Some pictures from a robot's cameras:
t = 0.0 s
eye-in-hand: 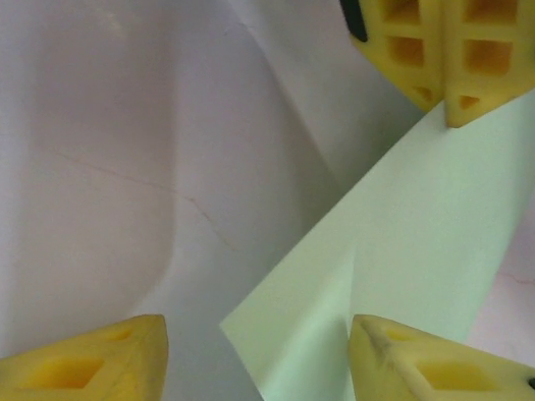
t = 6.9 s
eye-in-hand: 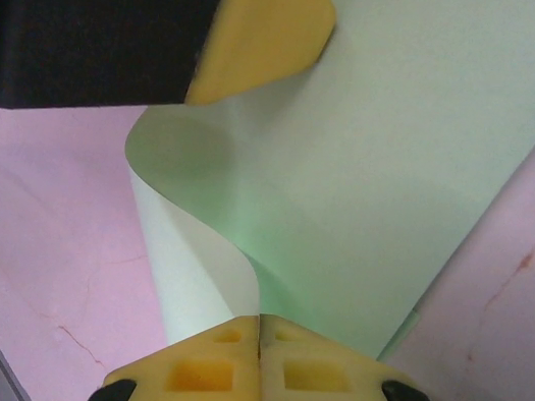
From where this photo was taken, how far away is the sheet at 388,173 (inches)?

about 3.6 inches

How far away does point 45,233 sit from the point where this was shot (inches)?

about 7.8 inches

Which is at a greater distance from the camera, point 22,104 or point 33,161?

point 33,161

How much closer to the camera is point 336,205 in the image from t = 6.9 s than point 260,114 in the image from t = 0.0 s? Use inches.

1.4 inches

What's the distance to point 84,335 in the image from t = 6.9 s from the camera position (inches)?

about 7.1 inches

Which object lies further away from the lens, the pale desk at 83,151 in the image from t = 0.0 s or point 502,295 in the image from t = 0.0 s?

point 502,295 in the image from t = 0.0 s

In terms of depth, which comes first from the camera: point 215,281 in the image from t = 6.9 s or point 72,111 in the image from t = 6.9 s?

point 215,281 in the image from t = 6.9 s

